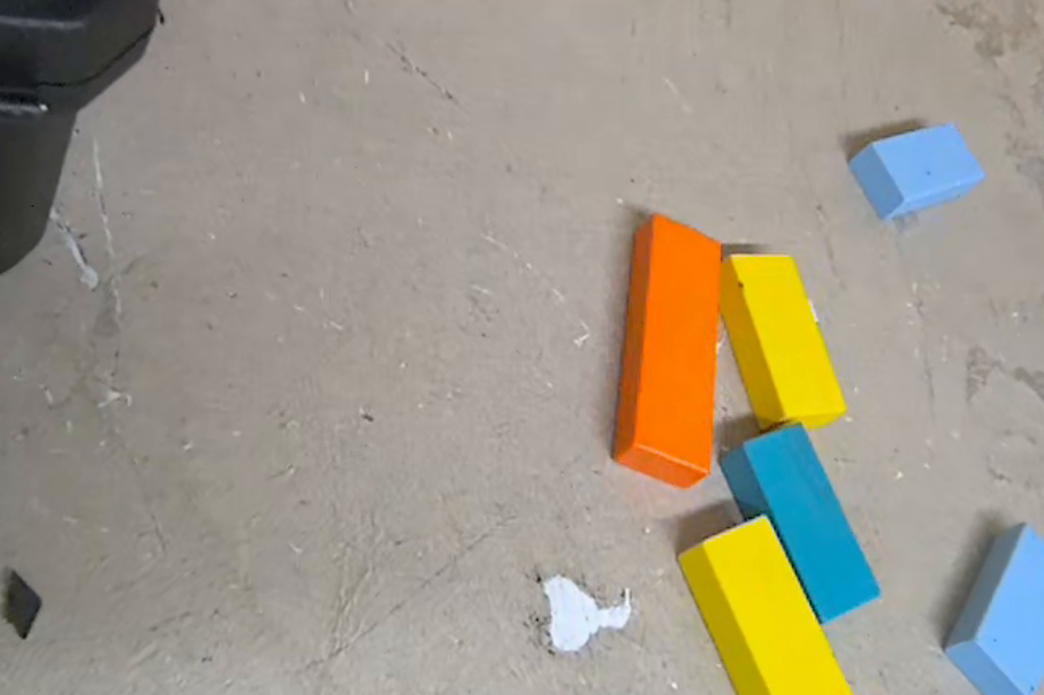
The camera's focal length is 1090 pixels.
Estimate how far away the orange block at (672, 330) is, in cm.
38.2
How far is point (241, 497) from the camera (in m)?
0.29
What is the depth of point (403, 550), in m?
0.31
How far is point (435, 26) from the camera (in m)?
0.40
